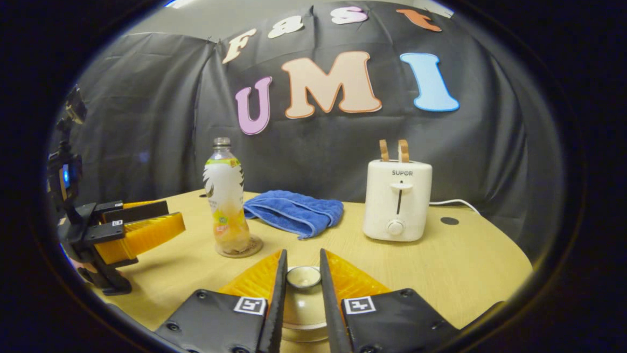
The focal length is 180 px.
Prompt: How much farther than the spot at x=262, y=298 is the spot at x=206, y=246 from the camera? Report lengths in centimeters. Reply in plain English.
Response: It's 21.6 centimetres deeper.

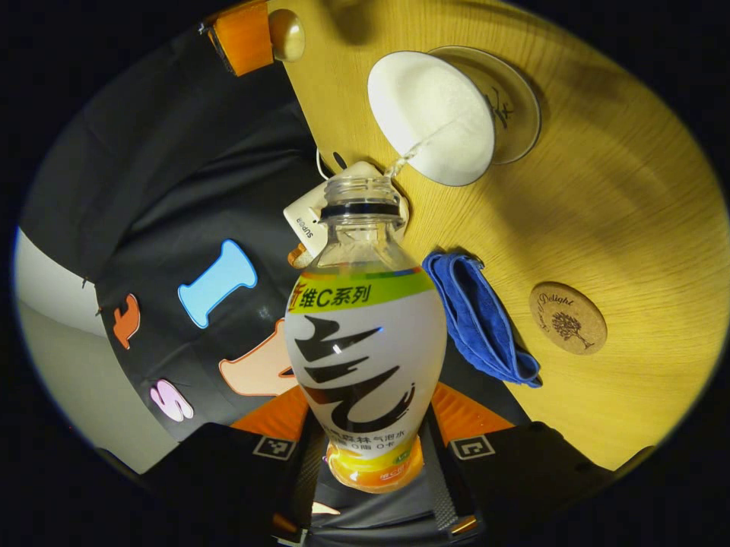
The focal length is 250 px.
Prompt: How much farther than the spot at x=393, y=358 is the spot at x=202, y=264 from the camera? Report lengths in centimeters. Reply in plain English.
Response: It's 57.7 centimetres deeper.

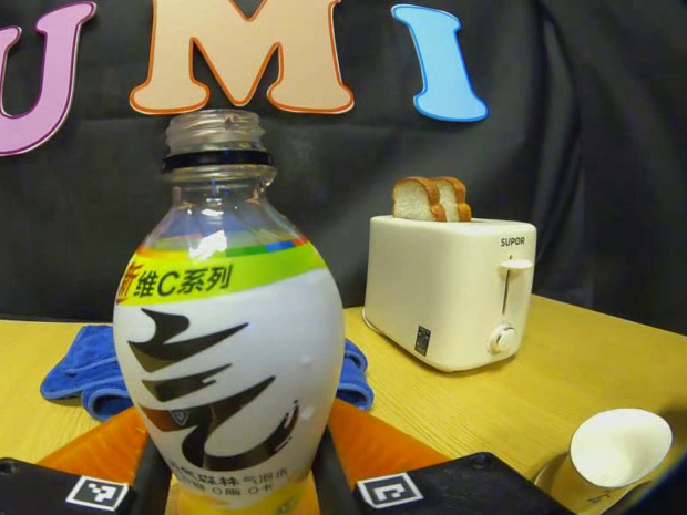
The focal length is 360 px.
Prompt: How much farther than the spot at x=21, y=342 is the spot at x=356, y=317 from the camera? Report lengths in centimeters. Reply in plain English.
Response: It's 22.3 centimetres deeper.

